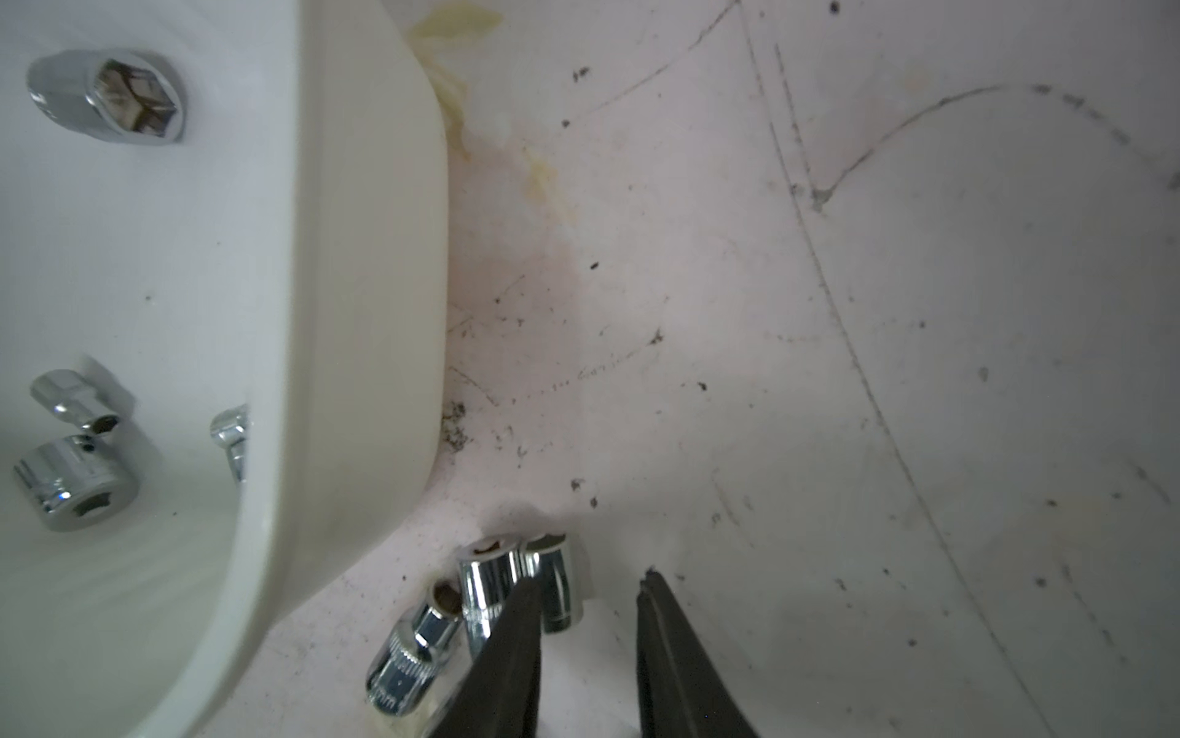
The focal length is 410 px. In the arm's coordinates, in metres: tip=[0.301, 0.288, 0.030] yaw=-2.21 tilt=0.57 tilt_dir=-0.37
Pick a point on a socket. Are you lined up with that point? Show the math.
Socket: at (552, 585)
Spot straight below the gripper: (597, 569)
Error right in the picture ≈ -0.009 m
Error up in the picture ≈ -0.001 m
Picture right, in the arm's axes = (cos(yaw), sin(yaw)) = (cos(-2.21), sin(-2.21)) = (-0.597, -0.803)
Picture up, in the arm's axes = (-sin(yaw), cos(yaw)) = (0.803, -0.597)
Move = error right · picture right + error up · picture up = -0.009 · (-0.597, -0.803) + (-0.001) · (0.803, -0.597) = (0.005, 0.008) m
Goal = tip + move = (0.301, 0.288) + (0.005, 0.008) = (0.306, 0.296) m
Distance to move = √(0.005² + 0.008²) = 0.009 m
Lined up (within 0.02 m)? 0.009 < 0.02, so yes
